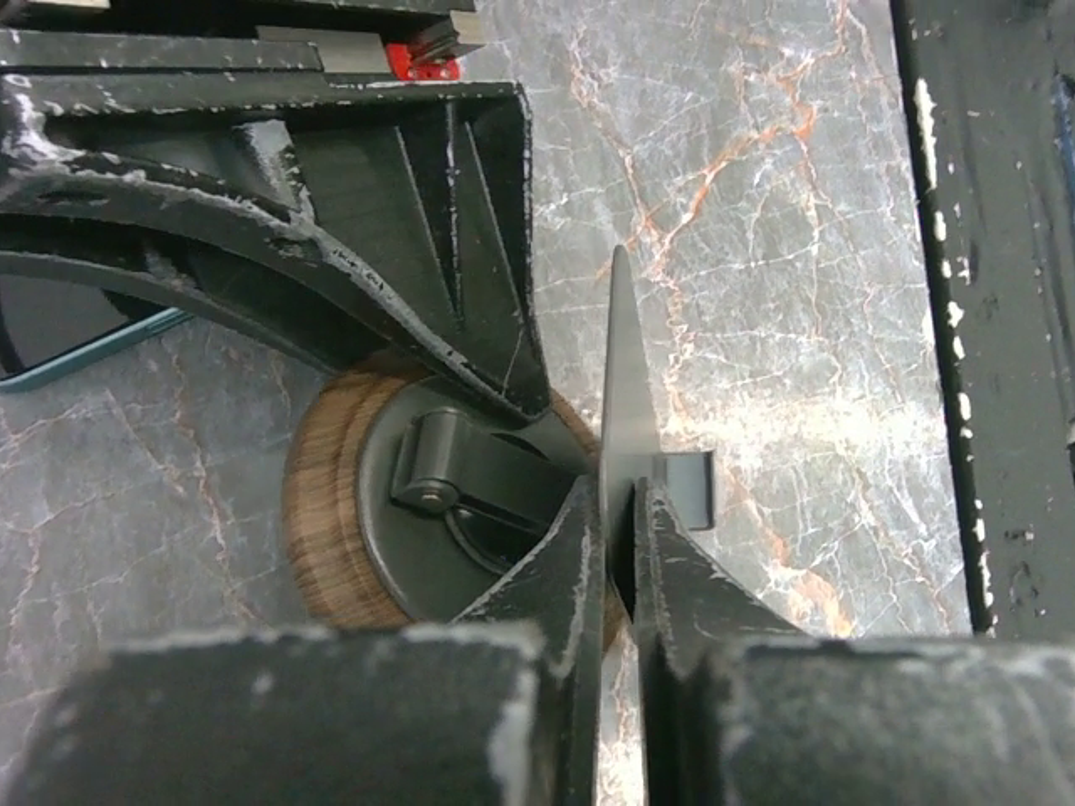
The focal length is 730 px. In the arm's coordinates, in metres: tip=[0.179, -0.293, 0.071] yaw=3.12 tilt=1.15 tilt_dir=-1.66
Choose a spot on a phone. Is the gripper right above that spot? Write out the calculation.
Phone: pixel (27, 328)
Spot straight below the gripper: (599, 527)
Offset right in the image ≈ -0.155 m
Offset up in the image ≈ 0.051 m
Image right, in the arm's axes = (cos(yaw), sin(yaw)) = (cos(3.12), sin(3.12)) = (-1.000, 0.022)
Image up, in the arm's axes = (-sin(yaw), cos(yaw)) = (-0.022, -1.000)
Move = offset right × image right + offset up × image up = -0.155 × (-1.000, 0.022) + 0.051 × (-0.022, -1.000) = (0.154, -0.054) m
Goal = tip + move = (0.179, -0.293) + (0.154, -0.054) = (0.333, -0.347) m
Length of the move = √(0.154² + (-0.054)²) = 0.163 m
Lined up (within 0.02 m)? 0.163 ≥ 0.02, so no
